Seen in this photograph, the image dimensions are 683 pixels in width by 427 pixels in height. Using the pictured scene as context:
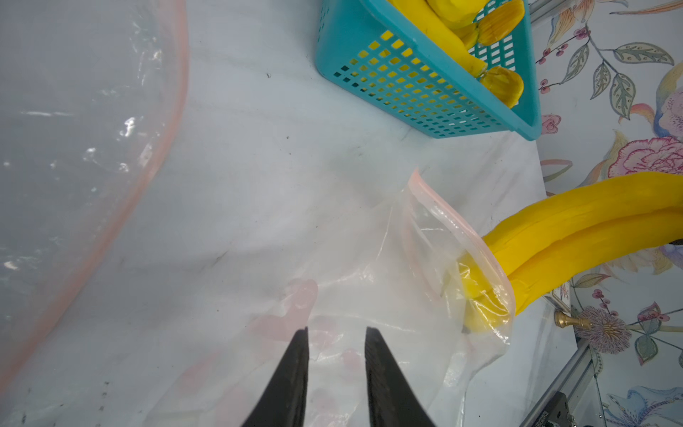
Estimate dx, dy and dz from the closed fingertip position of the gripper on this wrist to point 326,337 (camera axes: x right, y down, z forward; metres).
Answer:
(-0.010, 0.050, 0.104)

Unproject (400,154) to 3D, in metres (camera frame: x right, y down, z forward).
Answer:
(0.074, -0.059, 0.283)

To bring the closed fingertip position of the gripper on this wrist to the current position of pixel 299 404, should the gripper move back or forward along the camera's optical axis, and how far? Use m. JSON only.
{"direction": "back", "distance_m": 0.022}

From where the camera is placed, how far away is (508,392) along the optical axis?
340 millimetres

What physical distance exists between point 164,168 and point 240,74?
90 millimetres

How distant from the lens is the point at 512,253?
20.8 centimetres

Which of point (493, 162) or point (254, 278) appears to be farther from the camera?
point (493, 162)

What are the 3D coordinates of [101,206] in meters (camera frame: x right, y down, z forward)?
(-0.134, -0.001, 0.136)

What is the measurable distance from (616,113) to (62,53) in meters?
0.83

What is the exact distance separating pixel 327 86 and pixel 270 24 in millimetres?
68

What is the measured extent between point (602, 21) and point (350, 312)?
77.3cm

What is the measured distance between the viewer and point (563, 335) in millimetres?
475

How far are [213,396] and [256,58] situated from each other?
9.23 inches

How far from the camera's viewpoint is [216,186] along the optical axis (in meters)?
0.17

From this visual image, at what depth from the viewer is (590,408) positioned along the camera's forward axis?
0.49m

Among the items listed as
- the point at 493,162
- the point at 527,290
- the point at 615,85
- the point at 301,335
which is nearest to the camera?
the point at 301,335

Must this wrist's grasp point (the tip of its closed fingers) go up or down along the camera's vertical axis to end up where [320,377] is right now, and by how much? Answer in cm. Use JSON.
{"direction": "down", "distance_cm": 7.6}

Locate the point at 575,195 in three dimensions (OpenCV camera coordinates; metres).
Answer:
(0.205, -0.010, 0.207)

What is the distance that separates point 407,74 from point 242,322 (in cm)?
21.8

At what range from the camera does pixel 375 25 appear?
15.5cm

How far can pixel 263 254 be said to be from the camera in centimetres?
18.1

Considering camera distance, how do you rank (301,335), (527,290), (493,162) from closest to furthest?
(301,335) → (527,290) → (493,162)

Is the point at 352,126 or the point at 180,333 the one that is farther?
the point at 352,126

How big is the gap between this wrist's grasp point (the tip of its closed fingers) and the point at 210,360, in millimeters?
110

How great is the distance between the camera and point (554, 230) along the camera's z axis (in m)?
0.21

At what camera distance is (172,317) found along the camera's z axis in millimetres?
147

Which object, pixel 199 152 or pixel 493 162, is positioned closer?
pixel 199 152
